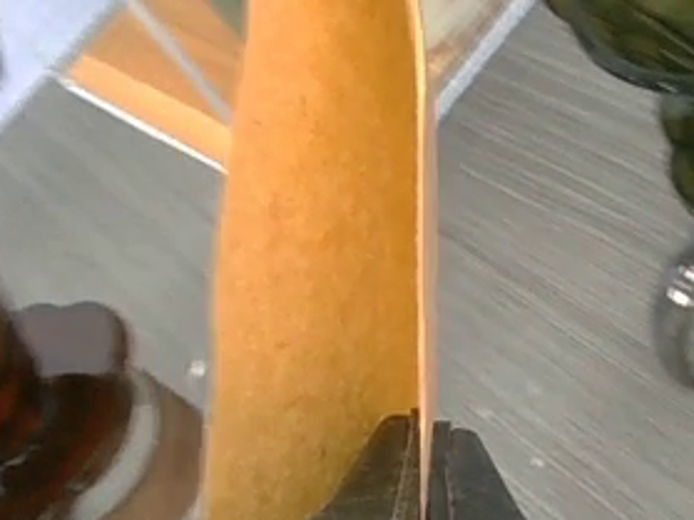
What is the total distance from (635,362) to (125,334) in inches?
7.68

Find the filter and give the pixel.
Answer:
(319, 145)

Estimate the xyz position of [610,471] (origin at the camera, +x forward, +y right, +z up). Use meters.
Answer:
(0.400, 0.101, -0.081)

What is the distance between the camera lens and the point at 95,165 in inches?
27.20

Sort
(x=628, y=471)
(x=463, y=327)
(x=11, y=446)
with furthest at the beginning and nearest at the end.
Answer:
1. (x=463, y=327)
2. (x=628, y=471)
3. (x=11, y=446)

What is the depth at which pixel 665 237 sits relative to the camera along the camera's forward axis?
44.0 centimetres

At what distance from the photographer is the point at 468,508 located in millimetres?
105

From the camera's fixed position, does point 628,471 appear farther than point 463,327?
No

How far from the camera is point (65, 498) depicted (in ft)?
1.148

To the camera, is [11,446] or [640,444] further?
[640,444]

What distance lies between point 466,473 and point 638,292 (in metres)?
0.333

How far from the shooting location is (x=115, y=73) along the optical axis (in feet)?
2.359

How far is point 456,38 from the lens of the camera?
1.820ft

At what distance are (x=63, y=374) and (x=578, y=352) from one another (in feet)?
0.662

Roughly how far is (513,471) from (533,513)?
21mm

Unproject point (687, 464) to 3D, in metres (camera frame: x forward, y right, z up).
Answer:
(0.384, 0.126, -0.075)

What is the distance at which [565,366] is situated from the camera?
1.423 feet

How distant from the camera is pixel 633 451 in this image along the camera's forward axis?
15.70 inches
